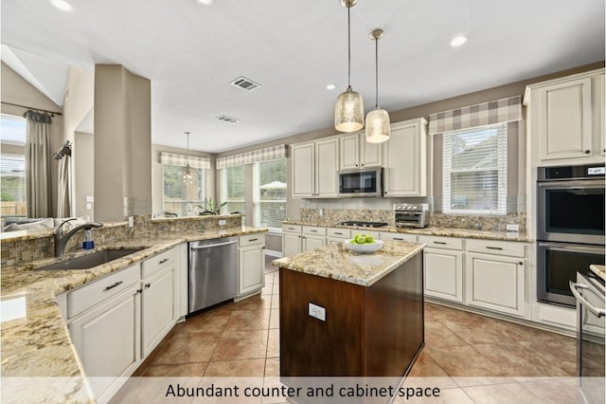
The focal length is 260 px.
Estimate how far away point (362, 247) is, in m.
1.873
